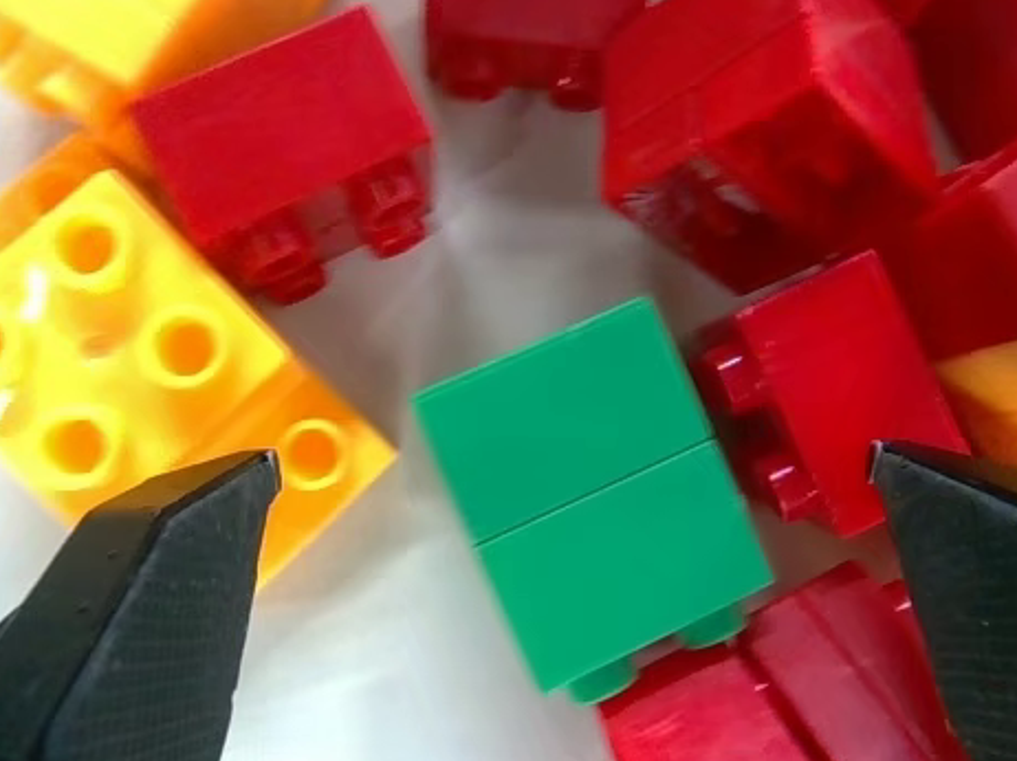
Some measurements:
The green block near [595, 403] is roughly 2 cm across.
Taking its longest dimension, the green block near [595, 403] measures about 3 cm.
